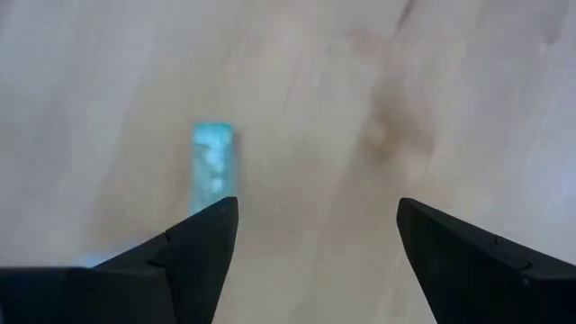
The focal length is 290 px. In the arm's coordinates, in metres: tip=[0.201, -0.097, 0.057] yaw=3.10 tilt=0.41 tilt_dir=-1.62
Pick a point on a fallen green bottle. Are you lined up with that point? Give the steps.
Fallen green bottle: pixel (213, 169)
Where the gripper would land: (307, 203)
Offset right in the picture ~ -0.058 m
Offset up in the picture ~ 0.021 m
Picture right, in the arm's axes = (cos(yaw), sin(yaw)) = (cos(3.10), sin(3.10)) = (-0.999, 0.042)
Picture up, in the arm's axes = (-sin(yaw), cos(yaw)) = (-0.042, -0.999)
Move = offset right * picture right + offset up * picture up = -0.058 * (-0.999, 0.042) + 0.021 * (-0.042, -0.999) = (0.057, -0.023) m
Target = tip + move = (0.201, -0.097) + (0.057, -0.023) = (0.258, -0.120) m
Distance to move = sqrt(0.057**2 + (-0.023)**2) = 0.061 m
Lined up (within 0.02 m)? 0.061 >= 0.02, so no
